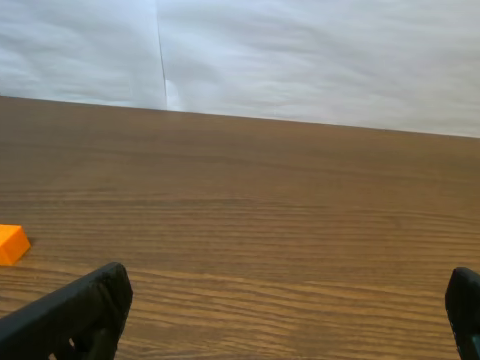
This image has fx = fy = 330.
(1) Where's the orange block at (1, 245) relative to the claw, left or right? Return JSON.
Solution: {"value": "left"}
(2) Quick check: fingertips to the orange block at (1, 245), along the approach axis, how far? (in inches) Return JSON.
Solution: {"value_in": 5.8}
